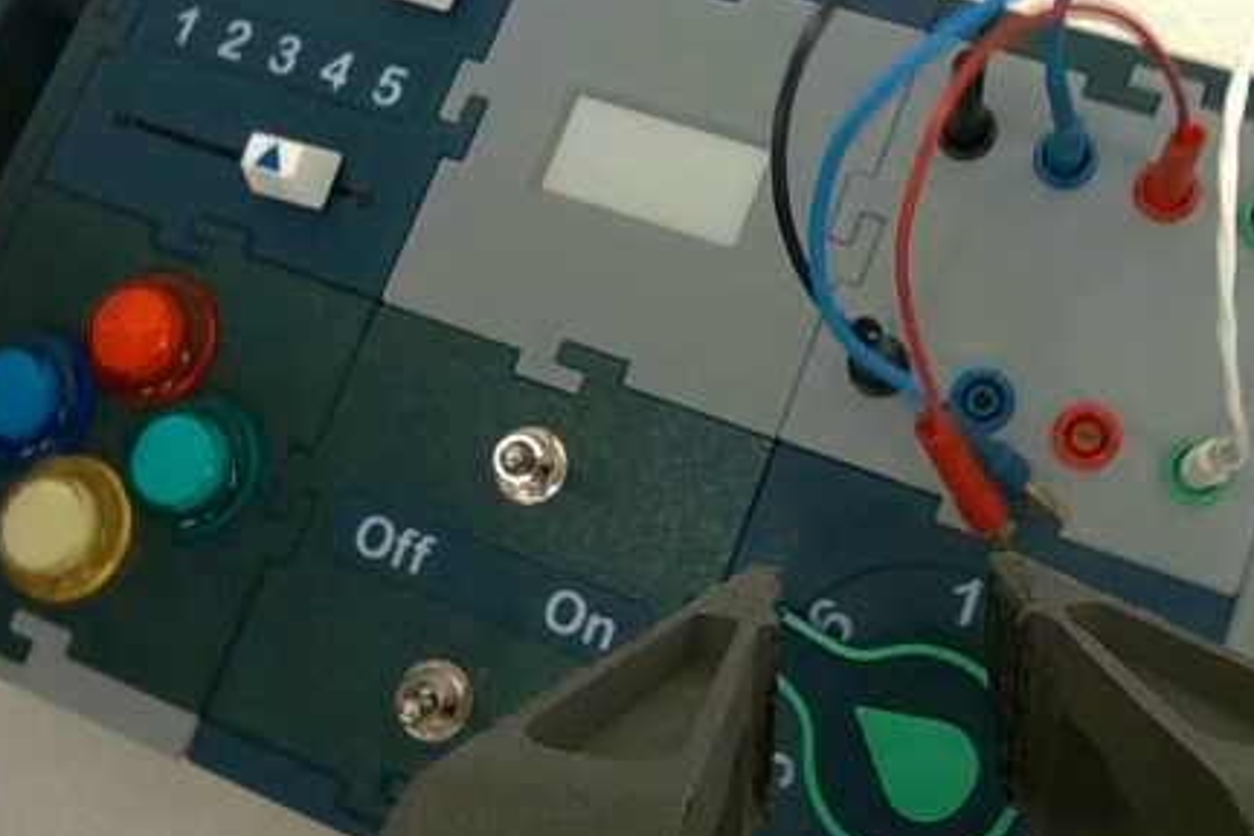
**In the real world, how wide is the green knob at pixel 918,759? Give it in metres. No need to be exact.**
about 0.02 metres

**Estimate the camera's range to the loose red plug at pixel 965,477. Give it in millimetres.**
about 236 millimetres

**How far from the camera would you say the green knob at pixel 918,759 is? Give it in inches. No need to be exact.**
about 9 inches

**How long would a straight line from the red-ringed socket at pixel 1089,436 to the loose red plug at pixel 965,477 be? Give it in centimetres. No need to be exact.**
about 3 centimetres

